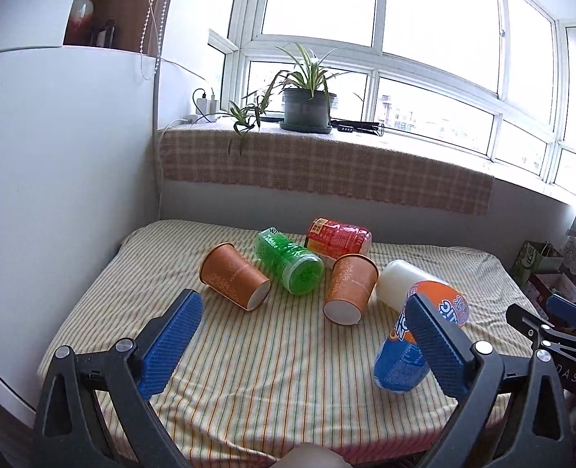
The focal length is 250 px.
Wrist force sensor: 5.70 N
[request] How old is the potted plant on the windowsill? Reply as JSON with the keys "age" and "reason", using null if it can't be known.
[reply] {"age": null, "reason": "The plant's age can't be told from the photo."}
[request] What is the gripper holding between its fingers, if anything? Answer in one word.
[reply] Nothing
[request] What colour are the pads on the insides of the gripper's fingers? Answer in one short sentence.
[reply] The pads are blue.
[request] The green bottle at column 290, row 265 to the red jar at column 337, row 237, how far, in inches?
[reply] Around 3.7 in.
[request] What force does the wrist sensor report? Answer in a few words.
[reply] 5.70 N
[request] does the red jar at column 337, row 237 exceed 30 in in distance from the camera
[reply] no
